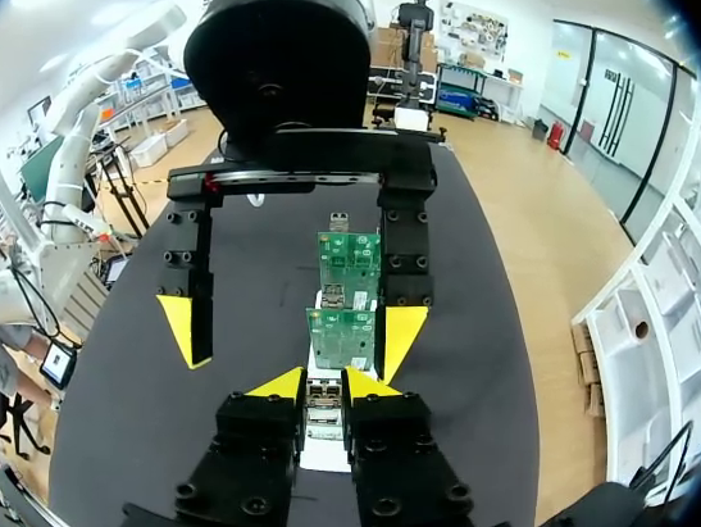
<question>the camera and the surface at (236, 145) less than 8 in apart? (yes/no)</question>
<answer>yes</answer>
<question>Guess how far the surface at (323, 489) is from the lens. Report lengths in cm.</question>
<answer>20.1 cm</answer>
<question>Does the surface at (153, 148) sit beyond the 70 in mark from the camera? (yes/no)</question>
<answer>yes</answer>
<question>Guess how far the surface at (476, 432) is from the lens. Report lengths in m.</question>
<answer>0.239 m</answer>
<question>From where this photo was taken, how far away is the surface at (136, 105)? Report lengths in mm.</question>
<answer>1970 mm</answer>
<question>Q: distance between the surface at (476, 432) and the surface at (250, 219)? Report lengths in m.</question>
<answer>0.477 m</answer>
